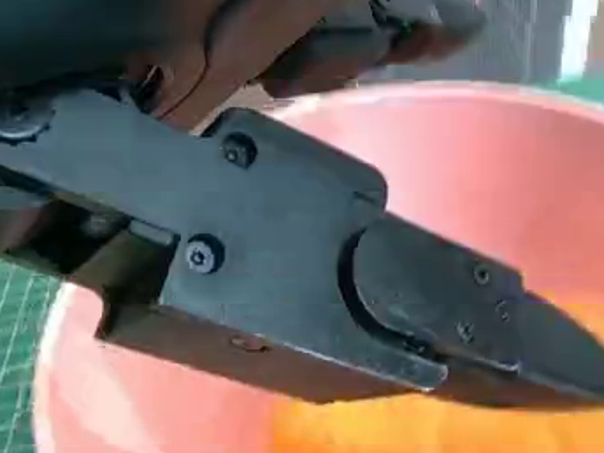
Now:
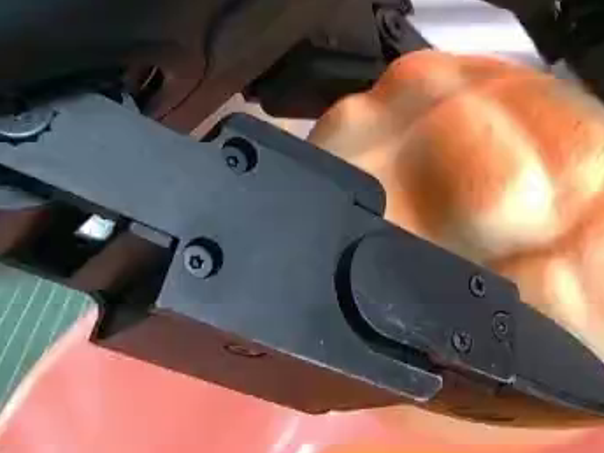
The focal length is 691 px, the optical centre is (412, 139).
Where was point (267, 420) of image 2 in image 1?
hidden
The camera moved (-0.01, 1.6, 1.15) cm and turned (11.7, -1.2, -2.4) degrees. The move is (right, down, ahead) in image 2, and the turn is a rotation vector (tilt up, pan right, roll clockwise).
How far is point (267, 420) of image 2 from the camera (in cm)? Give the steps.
Same point in image 1: hidden, so can't triangulate
Estimated depth ≈ 21.7 cm
